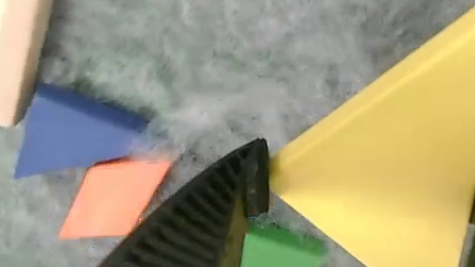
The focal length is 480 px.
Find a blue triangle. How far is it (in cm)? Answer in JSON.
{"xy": [73, 130], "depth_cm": 17.9}
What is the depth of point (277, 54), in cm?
16.3
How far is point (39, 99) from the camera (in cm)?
17.2
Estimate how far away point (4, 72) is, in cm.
16.9
